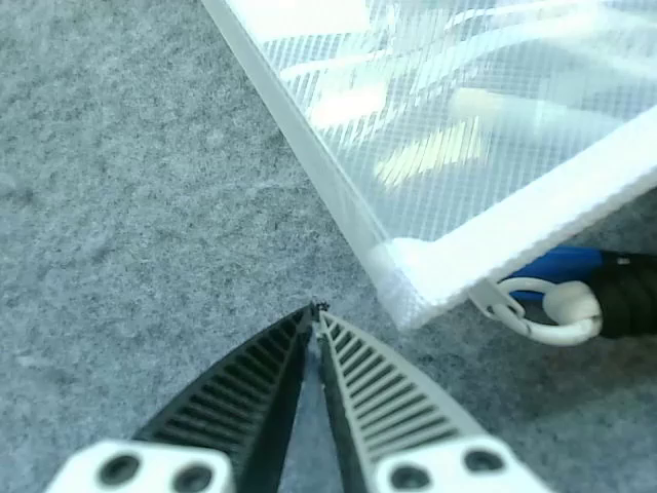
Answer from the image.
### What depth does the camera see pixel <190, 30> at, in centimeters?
17.0 cm.

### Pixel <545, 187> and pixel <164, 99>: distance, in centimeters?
13.4 cm.

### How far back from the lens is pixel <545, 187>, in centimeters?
8.9 cm.

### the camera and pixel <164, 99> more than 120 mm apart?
Yes.

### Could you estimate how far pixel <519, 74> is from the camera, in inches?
5.4 in.

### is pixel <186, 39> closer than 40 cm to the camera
Yes.

